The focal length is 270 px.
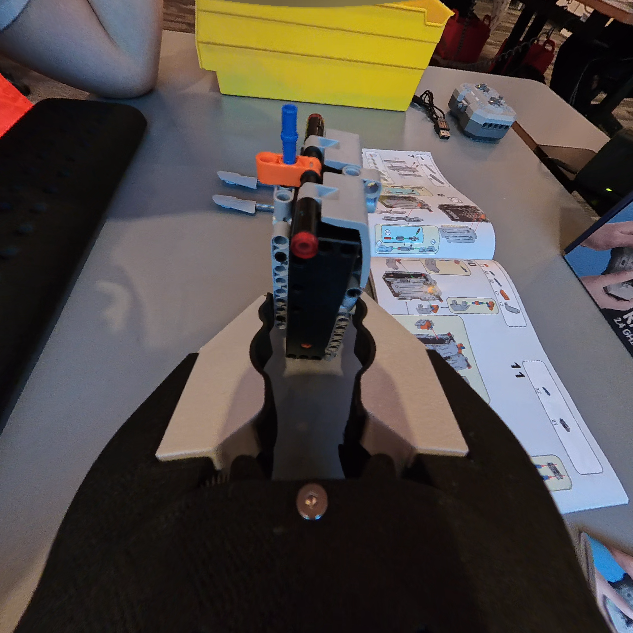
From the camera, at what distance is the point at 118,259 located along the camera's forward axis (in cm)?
20.0

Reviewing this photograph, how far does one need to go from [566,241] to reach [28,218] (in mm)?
470

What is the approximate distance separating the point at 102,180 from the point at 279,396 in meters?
0.234

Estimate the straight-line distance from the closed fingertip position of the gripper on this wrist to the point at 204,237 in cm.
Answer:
12.7

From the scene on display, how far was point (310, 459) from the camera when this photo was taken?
147 mm

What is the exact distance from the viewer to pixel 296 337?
0.142m

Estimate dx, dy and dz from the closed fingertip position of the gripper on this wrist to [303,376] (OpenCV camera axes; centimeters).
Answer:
(-0.7, 5.2, 1.7)

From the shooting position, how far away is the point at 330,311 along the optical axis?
0.119m

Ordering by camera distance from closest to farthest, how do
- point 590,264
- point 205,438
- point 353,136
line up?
1. point 205,438
2. point 353,136
3. point 590,264

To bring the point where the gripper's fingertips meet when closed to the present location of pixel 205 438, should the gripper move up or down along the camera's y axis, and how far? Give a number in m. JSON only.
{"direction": "down", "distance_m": 0.043}

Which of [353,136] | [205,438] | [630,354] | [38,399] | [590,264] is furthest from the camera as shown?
[590,264]

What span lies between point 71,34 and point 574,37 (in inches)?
120.28

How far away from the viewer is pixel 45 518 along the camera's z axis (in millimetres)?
122

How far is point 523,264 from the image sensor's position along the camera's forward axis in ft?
0.824

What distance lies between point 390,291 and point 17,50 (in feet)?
1.342

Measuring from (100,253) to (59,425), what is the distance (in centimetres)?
12.4

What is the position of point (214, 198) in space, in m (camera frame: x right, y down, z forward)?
(-0.090, -0.105, 0.236)

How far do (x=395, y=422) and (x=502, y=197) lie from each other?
0.349m

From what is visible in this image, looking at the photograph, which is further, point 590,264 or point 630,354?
point 590,264

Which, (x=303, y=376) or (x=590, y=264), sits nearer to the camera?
(x=303, y=376)

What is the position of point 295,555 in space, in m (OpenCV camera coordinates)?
(-0.003, 0.039, 0.044)

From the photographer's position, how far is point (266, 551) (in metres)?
0.044

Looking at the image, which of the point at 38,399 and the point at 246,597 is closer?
the point at 246,597

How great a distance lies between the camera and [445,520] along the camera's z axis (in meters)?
0.048

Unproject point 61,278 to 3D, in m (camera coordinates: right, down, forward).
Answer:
(-0.170, -0.025, 0.177)

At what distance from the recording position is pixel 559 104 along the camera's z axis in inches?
19.22

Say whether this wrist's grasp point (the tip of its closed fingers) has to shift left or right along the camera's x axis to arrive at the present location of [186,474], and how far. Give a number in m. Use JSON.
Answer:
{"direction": "left", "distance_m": 0.027}
